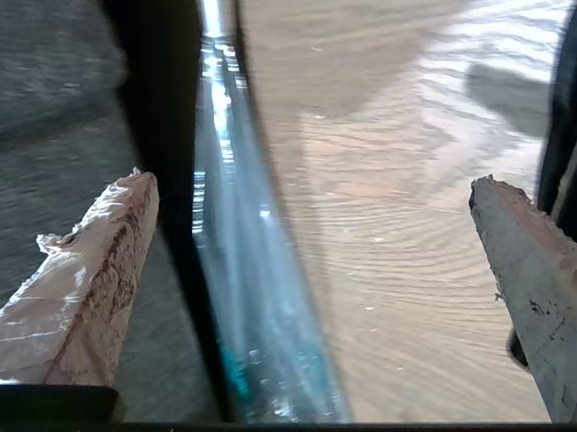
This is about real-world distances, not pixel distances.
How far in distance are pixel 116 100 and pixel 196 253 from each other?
0.588 feet

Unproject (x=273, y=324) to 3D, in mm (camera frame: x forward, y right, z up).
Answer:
(486, -18, -126)

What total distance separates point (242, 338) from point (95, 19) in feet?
1.240

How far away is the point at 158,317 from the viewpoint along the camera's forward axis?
1.433 ft

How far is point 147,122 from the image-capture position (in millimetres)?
381

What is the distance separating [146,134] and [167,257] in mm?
127

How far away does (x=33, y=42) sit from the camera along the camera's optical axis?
0.958 ft

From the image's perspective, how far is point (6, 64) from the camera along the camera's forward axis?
0.286 meters

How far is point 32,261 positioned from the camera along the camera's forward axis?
1.106ft

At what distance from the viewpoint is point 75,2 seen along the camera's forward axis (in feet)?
0.987

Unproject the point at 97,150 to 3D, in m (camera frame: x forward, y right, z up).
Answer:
(0.356, -0.167, 0.057)

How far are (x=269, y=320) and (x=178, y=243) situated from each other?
142 mm

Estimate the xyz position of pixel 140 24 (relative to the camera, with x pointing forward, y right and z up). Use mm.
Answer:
(342, -125, 162)

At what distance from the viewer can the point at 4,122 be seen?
0.301 m

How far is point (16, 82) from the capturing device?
0.295 metres

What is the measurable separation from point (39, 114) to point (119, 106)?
66mm

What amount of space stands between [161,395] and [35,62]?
14.17 inches

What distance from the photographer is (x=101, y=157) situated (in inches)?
14.12
